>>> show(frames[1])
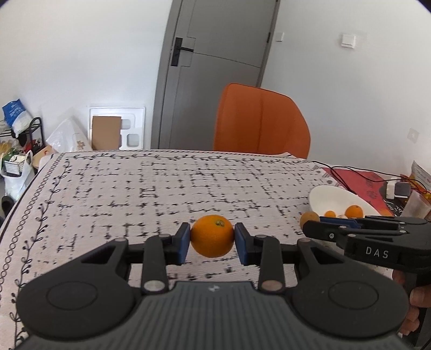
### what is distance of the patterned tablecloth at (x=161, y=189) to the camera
That's 31.7 cm.

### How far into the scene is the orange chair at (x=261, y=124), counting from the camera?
Somewhere near 79.9 cm.

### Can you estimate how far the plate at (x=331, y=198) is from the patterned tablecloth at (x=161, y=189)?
It's about 32.6 cm.

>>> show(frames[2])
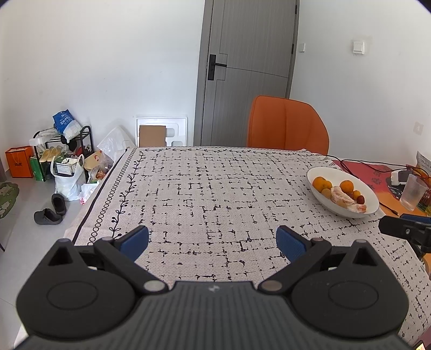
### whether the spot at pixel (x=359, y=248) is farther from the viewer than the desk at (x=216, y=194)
No.

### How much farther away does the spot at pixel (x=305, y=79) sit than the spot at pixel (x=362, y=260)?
About 137.9 cm.

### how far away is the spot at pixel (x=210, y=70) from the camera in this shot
Estimated at 155.1 cm.

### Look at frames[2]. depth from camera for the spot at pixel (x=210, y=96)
The camera is 167.4 cm from the spot at pixel (x=210, y=96).

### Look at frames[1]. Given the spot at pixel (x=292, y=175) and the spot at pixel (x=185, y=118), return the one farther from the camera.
The spot at pixel (x=185, y=118), it's more distant.

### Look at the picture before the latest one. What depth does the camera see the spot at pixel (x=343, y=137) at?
Depth: 91.8 cm.

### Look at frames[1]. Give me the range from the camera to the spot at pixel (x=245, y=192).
Approximately 35.5 cm.

